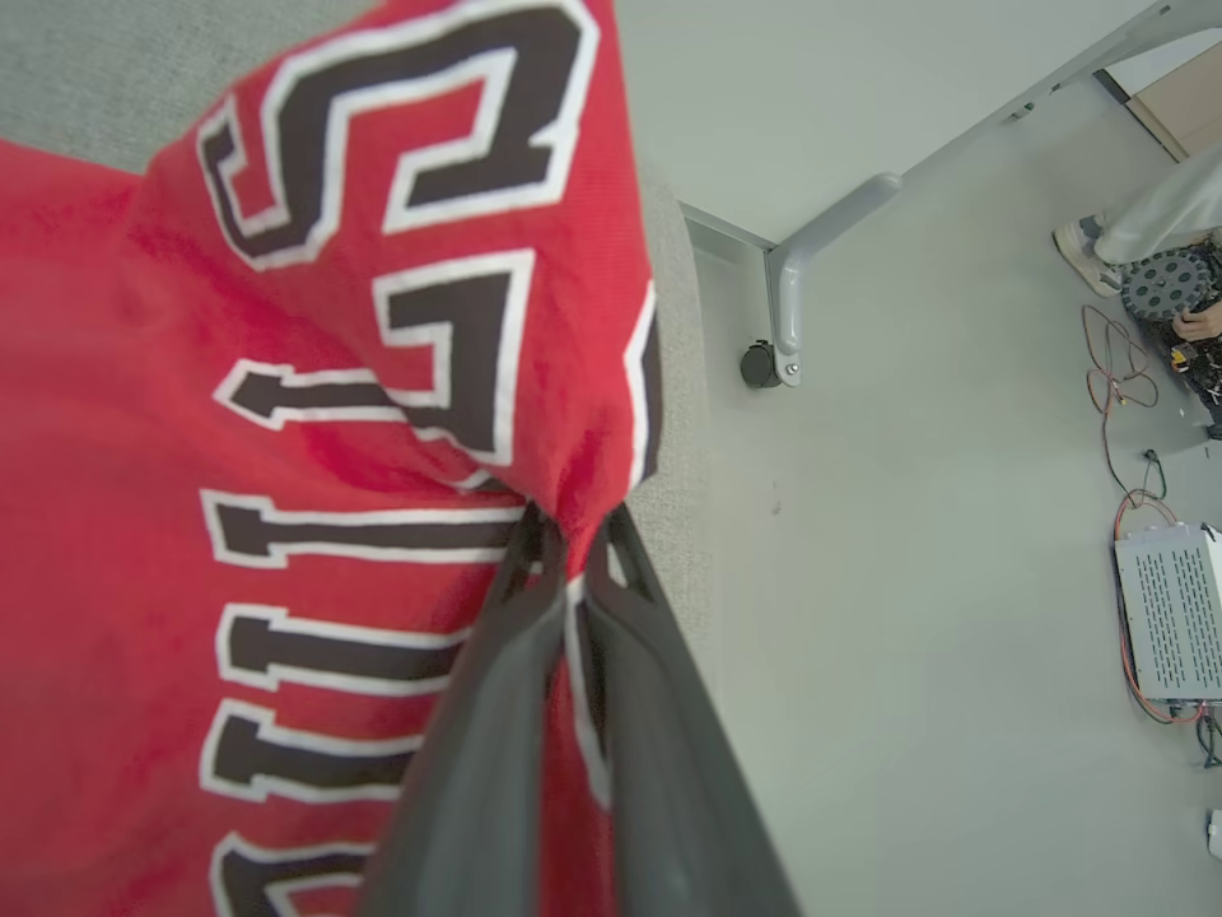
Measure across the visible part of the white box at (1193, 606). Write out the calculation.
Physical size ≈ 33.1 cm
Edge pixels: (1179, 522), (1210, 701)
Size in the image = √((1210 - 1179)² + (701 - 522)²) = 182 px
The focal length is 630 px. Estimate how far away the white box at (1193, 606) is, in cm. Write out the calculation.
Depth = focal length · physical size / size in the image = 630 · 33.1 / 182 = 114.6 cm
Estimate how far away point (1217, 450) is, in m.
1.779
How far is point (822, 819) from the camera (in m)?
0.766
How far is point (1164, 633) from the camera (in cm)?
115.9
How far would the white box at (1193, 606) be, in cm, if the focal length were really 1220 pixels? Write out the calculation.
Depth = focal length · physical size / size in the image = 1220 · 33.1 / 182 = 221.9 cm
